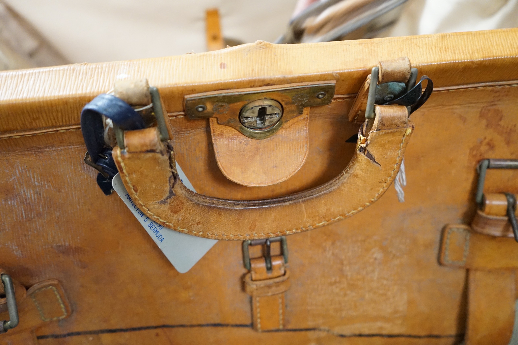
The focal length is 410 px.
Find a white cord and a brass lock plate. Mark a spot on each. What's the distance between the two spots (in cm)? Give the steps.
White cord: pixel (400, 182), depth ≈ 24.1 cm
Brass lock plate: pixel (257, 109), depth ≈ 19.9 cm
Offset in the image plane ≈ 9.2 cm
Depth offset = 24.1 - 19.9 = 4.2 cm
Total distance = √(offset in the image plane² + depth offset²) = √(9.2² + 4.2²) = 10.1 cm
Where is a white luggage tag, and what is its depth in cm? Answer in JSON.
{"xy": [166, 236], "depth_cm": 22.8}
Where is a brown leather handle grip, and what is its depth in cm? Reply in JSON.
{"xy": [268, 213], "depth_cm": 21.7}
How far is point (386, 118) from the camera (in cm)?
19.2
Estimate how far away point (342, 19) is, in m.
0.33
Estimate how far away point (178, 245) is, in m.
0.23
